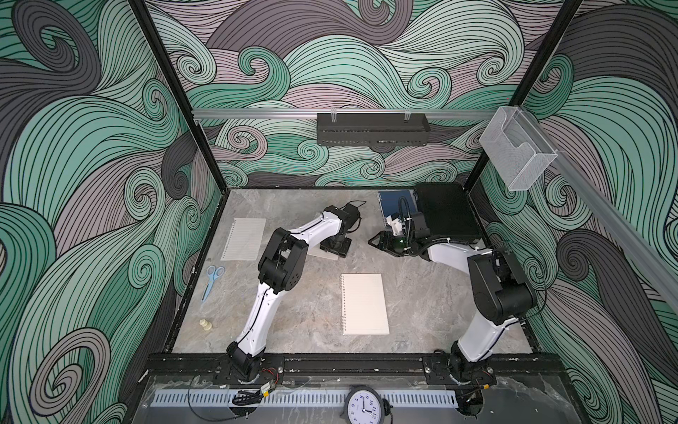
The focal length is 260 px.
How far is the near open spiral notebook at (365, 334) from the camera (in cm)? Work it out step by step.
Edge pixels: (342, 335), (388, 333)
Real span ~ 14.8 cm
Apparent span = sqrt((388 - 342)**2 + (335 - 333)**2) = 46 px
Distance = focal length * real span / apparent span = 260 * 14.8 / 46 = 83.7 cm
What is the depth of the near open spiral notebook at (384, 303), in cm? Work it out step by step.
Edge pixels: (380, 273), (388, 333)
Real span ~ 20.2 cm
Apparent span = sqrt((388 - 380)**2 + (333 - 273)**2) = 61 px
Distance = focal length * real span / apparent span = 260 * 20.2 / 61 = 86.1 cm
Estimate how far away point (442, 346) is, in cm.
79.4
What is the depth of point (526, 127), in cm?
87.3
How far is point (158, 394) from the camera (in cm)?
71.2
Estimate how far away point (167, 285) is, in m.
0.868
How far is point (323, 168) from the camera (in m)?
1.184
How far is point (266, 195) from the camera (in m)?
1.214
